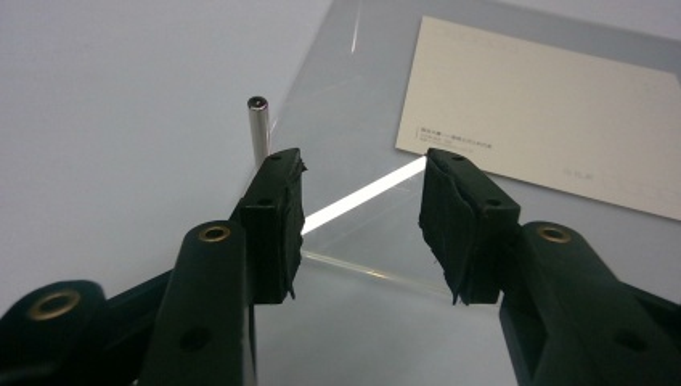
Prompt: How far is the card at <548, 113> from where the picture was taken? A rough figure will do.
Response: 22 cm

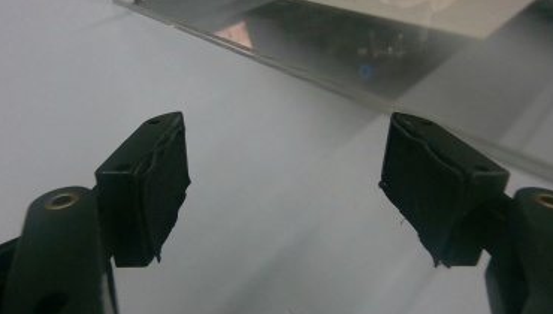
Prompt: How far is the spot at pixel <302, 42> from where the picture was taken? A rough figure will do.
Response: 25 cm

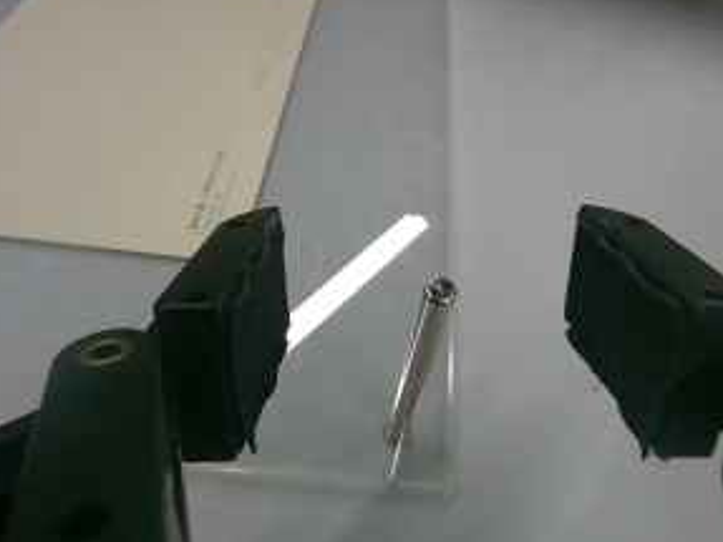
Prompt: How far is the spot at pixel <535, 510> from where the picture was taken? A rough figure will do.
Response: 14 cm

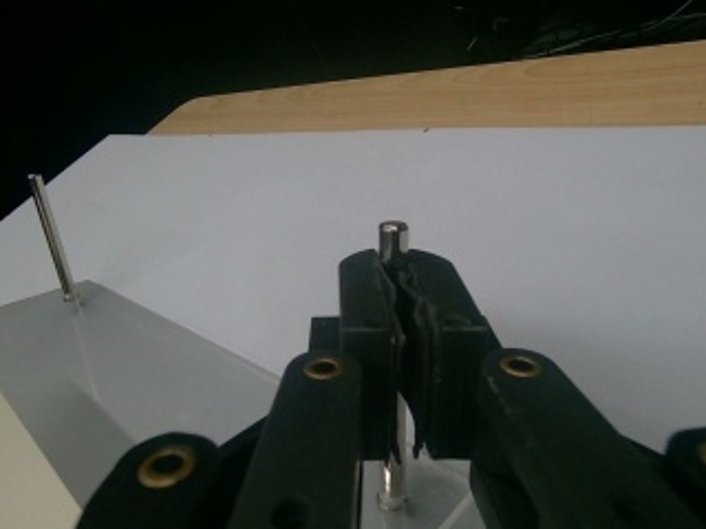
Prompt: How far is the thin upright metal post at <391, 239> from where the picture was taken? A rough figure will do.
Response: 10 cm

